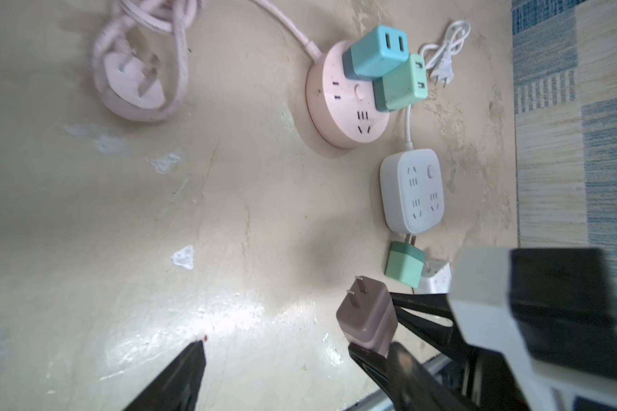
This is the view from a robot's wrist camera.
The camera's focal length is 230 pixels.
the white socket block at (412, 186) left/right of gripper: right
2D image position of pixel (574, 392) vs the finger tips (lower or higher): lower
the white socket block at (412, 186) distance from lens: 0.29 metres
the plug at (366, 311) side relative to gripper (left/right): right
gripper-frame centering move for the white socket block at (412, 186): 0.15 metres to the right, 0.03 metres down
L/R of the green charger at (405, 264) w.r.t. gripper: right
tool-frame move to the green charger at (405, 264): 0.14 metres to the right, 0.11 metres down, 0.16 metres forward
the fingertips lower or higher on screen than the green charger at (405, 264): lower
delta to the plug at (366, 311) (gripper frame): 0.05 metres to the right, 0.06 metres down, 0.05 metres forward
